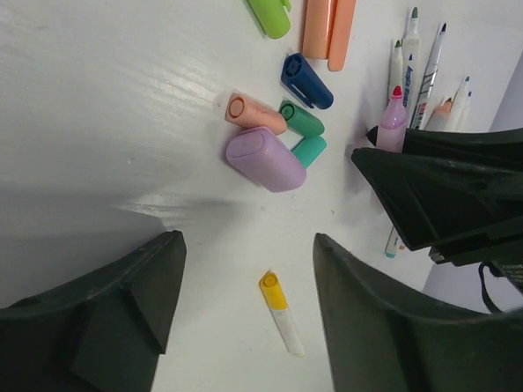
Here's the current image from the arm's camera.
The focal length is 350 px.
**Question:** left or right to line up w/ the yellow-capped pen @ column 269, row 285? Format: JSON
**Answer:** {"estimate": "right"}

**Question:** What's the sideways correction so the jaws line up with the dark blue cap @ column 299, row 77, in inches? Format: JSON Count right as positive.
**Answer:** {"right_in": 0.9}

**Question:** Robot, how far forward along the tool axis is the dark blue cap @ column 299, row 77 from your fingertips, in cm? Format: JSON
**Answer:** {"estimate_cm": 6.7}

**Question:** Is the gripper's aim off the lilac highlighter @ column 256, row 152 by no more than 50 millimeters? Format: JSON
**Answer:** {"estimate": true}

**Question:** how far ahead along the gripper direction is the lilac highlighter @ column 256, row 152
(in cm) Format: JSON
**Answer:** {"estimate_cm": 2.5}

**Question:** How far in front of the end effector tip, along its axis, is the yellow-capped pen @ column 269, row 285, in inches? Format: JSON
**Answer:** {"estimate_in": 0.6}

